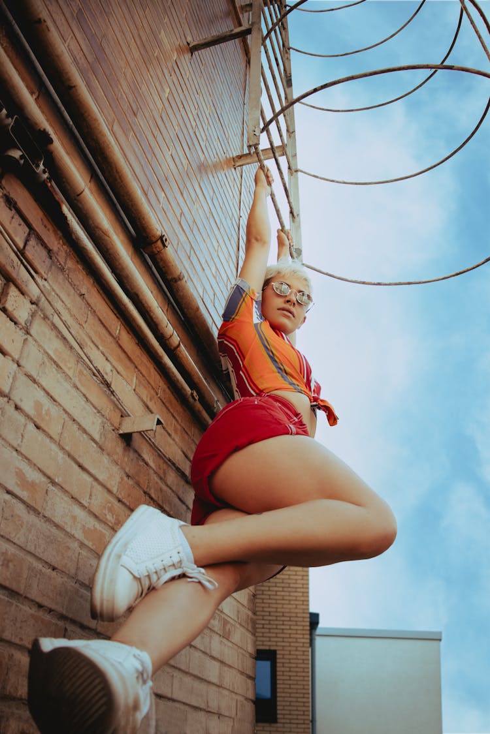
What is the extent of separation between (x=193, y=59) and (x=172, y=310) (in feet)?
6.51

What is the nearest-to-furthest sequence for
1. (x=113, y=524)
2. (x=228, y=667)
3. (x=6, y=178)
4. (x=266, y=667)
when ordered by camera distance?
(x=6, y=178) < (x=113, y=524) < (x=228, y=667) < (x=266, y=667)

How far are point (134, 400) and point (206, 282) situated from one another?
1309mm

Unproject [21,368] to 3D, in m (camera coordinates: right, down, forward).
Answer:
(-0.54, 0.00, 1.50)

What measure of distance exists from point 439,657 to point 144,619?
12.6m

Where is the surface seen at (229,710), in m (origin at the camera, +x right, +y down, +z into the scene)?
(-0.07, 1.55, 2.79)

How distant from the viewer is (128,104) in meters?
2.48

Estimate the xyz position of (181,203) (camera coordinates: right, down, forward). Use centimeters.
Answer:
(-31, -80, 304)

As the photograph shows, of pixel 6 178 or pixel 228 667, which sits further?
pixel 228 667

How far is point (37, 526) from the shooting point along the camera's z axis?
1501 millimetres

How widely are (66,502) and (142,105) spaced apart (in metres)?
1.80

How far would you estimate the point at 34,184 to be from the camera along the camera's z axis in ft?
5.30

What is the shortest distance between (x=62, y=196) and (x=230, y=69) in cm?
361

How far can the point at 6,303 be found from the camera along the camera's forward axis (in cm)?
148

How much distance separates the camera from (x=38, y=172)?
5.18 feet

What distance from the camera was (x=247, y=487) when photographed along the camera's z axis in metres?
1.67

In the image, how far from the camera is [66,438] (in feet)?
5.53

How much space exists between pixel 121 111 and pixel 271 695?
24.8 ft

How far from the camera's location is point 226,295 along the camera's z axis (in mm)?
3752

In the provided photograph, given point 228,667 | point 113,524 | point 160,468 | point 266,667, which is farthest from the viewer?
point 266,667

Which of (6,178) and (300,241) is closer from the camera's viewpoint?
(6,178)

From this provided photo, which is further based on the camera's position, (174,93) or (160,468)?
(174,93)

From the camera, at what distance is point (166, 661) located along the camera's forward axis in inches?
49.1
